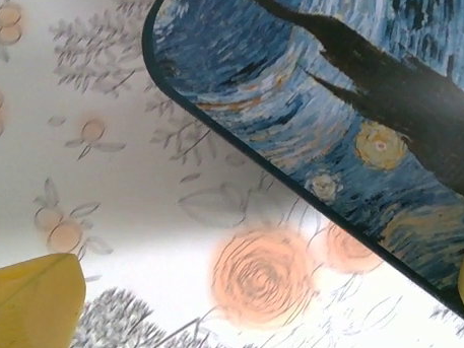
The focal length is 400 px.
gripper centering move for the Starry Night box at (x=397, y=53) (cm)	3.1 right, 4.4 up
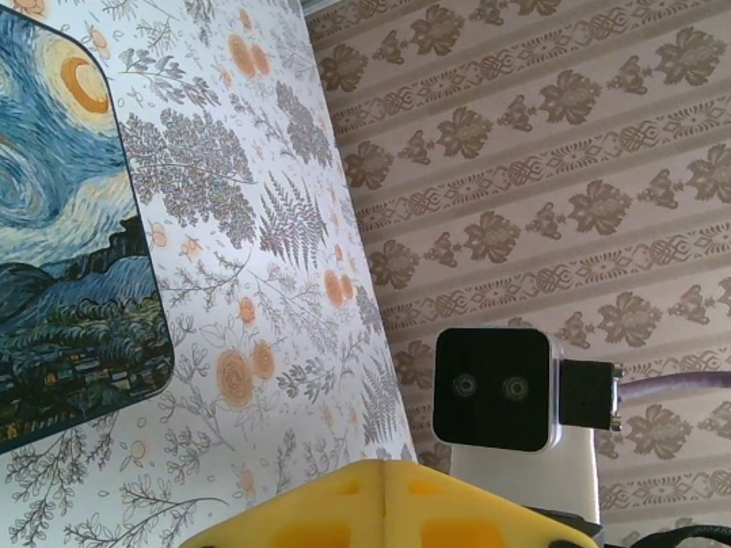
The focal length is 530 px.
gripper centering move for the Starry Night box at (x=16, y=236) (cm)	10.1 left, 2.2 up
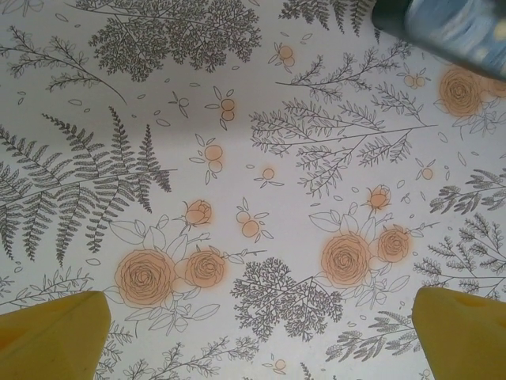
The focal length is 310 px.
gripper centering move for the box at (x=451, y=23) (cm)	11.4 right, 8.2 up
